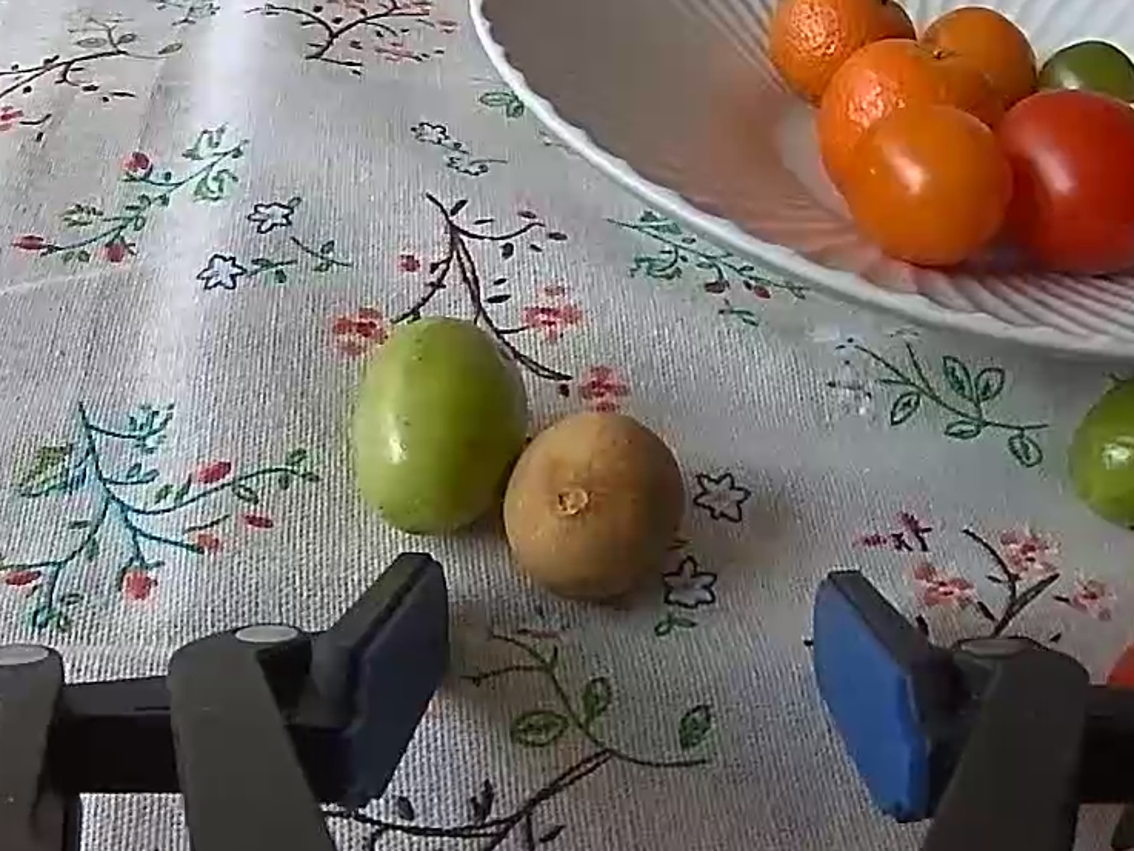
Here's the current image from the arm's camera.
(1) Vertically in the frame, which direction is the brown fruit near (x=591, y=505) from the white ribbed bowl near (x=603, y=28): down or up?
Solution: Down.
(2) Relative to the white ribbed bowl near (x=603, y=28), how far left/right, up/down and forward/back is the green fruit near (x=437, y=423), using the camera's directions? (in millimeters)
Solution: 22 millimetres to the left; 80 millimetres down; 84 millimetres back.
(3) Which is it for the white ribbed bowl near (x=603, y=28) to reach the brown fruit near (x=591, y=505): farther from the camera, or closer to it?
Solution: Closer.
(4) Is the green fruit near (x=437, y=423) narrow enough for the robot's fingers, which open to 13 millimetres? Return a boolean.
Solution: False
